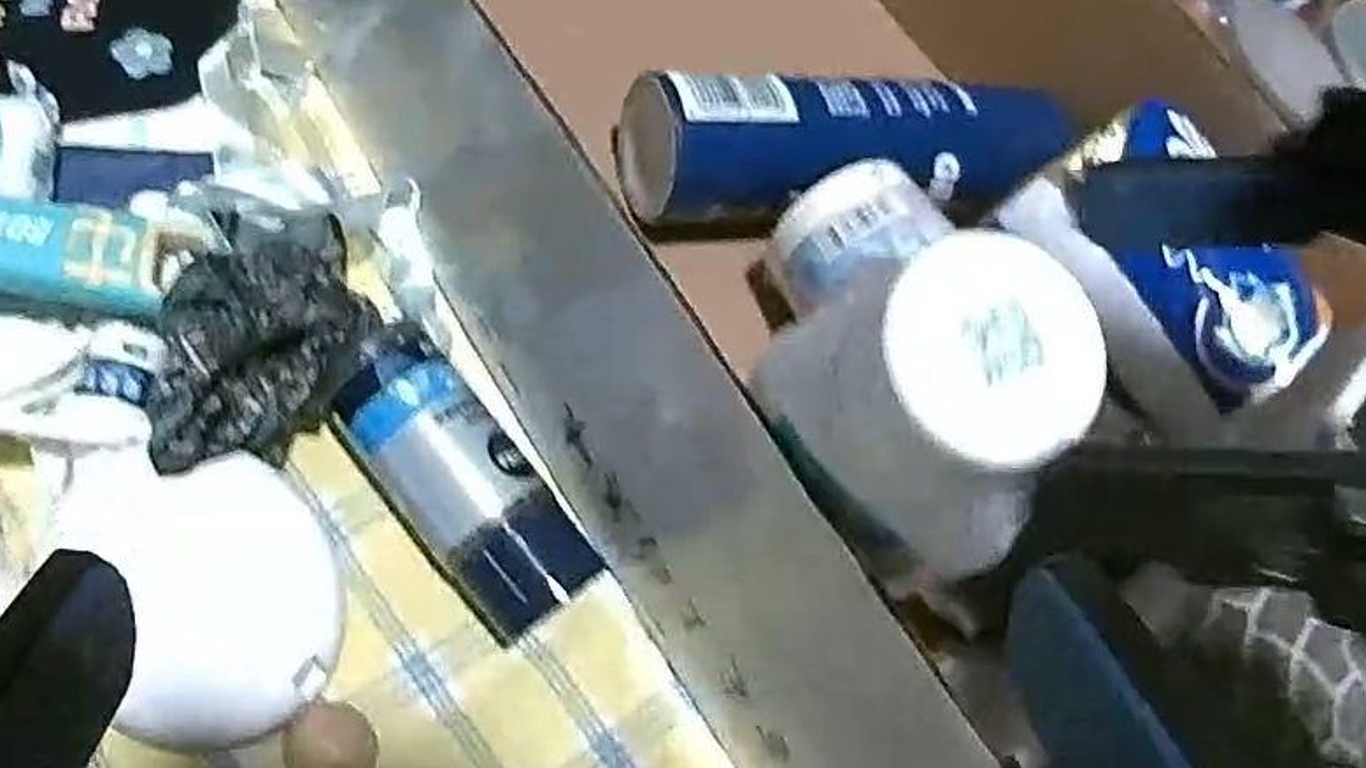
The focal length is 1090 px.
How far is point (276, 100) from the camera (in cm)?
34.5
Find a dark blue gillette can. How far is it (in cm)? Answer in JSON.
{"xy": [416, 428], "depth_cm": 27.2}
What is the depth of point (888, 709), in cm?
19.9
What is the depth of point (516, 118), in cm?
24.4
